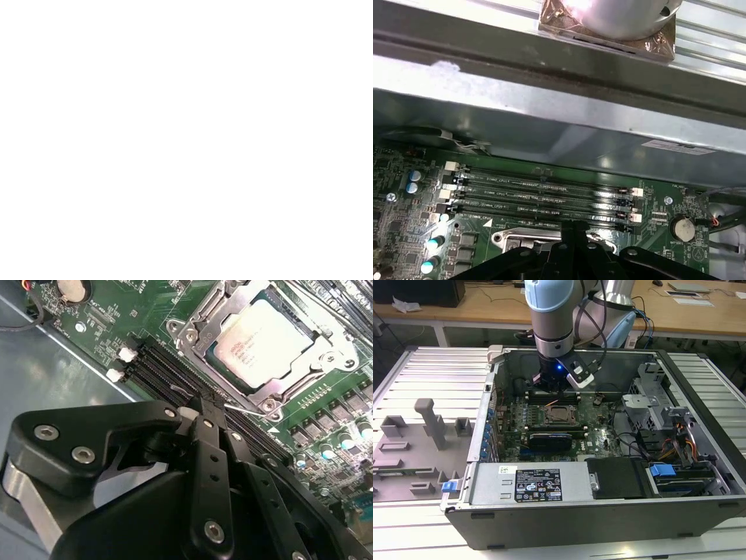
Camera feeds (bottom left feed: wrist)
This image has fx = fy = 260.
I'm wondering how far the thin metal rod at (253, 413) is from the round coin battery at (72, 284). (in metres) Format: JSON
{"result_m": 0.146}
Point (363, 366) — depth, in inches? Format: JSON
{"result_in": 5.9}
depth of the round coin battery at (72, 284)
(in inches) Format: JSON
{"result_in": 6.3}
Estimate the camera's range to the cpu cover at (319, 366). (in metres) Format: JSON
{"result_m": 0.152}
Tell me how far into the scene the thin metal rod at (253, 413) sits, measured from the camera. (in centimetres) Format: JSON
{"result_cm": 18.3}
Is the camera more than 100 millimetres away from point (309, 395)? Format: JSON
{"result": true}
